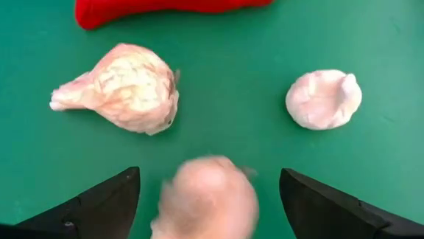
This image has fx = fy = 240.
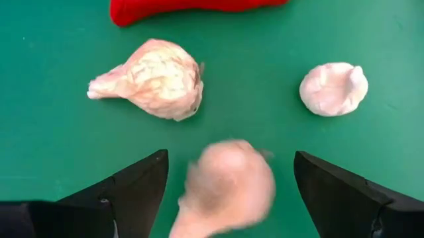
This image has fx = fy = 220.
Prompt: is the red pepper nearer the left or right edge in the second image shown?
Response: left

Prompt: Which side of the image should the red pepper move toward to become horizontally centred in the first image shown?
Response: right

